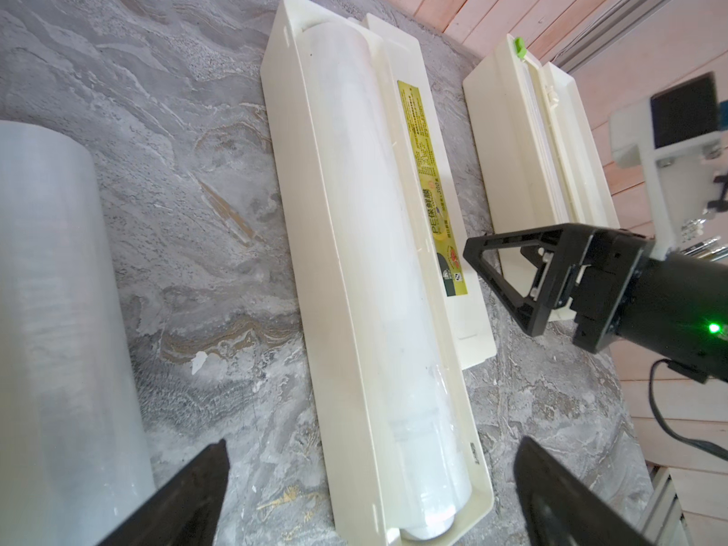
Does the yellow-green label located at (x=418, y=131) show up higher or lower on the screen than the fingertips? Higher
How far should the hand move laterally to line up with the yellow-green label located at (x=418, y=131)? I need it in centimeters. 4.7 centimeters right
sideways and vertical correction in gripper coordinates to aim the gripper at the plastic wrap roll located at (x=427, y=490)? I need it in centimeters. 3.2 centimeters right / 8.5 centimeters down
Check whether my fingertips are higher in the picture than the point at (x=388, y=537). Yes
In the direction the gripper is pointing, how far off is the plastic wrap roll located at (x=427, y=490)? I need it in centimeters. 3.9 centimeters
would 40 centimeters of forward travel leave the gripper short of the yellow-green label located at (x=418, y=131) No
